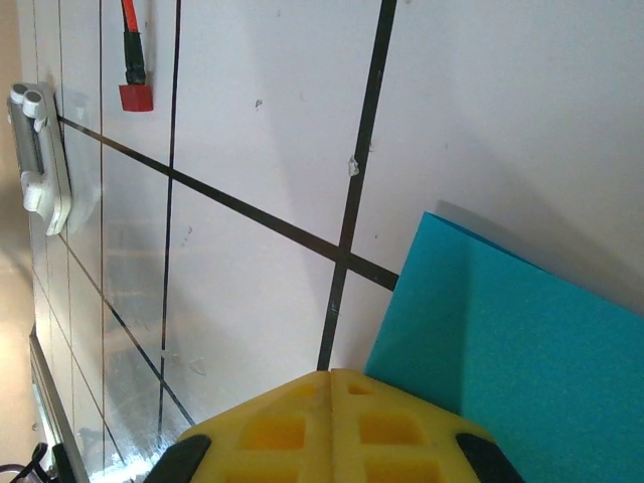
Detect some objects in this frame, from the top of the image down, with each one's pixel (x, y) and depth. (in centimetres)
- red connector: [136, 96]; 16.2 cm
- teal foam sheet: [552, 368]; 5.9 cm

